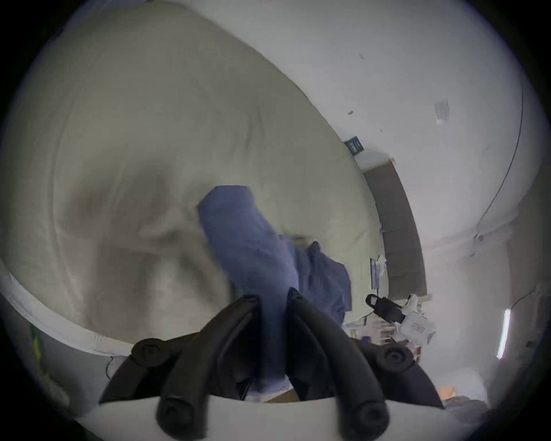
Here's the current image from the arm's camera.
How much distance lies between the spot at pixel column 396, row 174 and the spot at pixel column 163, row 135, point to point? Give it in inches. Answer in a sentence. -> From the spot at pixel column 396, row 174 to the spot at pixel column 163, row 135 it is 59.6 in.
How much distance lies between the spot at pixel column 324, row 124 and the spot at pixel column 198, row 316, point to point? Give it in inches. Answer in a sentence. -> From the spot at pixel column 324, row 124 to the spot at pixel column 198, row 316 it is 41.0 in.
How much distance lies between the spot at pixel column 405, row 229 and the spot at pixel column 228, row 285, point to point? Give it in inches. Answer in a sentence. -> From the spot at pixel column 405, row 229 to the spot at pixel column 228, row 285 it is 47.2 in.
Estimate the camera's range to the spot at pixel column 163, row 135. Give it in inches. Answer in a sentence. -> The spot at pixel column 163, row 135 appears at a camera distance of 6.8 in.
